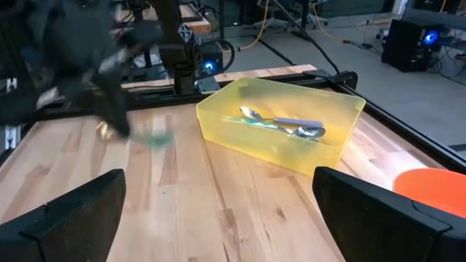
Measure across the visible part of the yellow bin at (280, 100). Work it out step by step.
Physical size ≈ 27.6 cm
Edge pixels: (196, 109), (348, 139)
Size in the image = √((348 - 196)² + (139 - 109)²) = 155 px
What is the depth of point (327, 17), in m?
5.055
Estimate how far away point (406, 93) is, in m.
2.553
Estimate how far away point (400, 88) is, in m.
2.651
